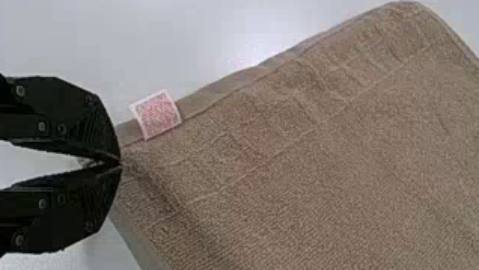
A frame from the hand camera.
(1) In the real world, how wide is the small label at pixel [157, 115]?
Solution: My estimate is 3.0 cm.
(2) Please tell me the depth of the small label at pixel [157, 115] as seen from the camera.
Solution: The depth is 22.7 cm.
